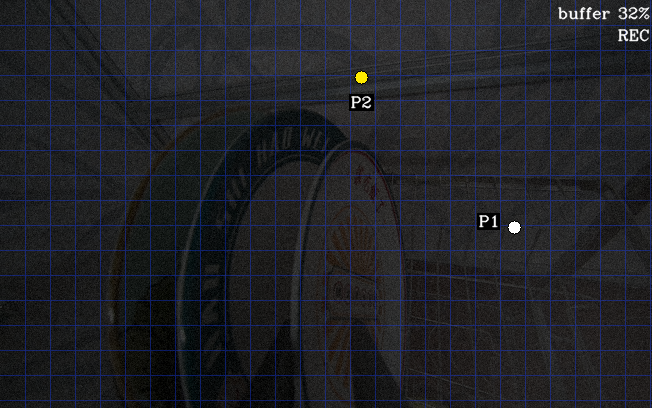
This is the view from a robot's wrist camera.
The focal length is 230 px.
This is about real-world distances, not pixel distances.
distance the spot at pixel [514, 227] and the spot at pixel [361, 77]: 15.8 in
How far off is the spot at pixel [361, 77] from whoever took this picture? 11.7 in
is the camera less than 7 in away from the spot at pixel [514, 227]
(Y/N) N
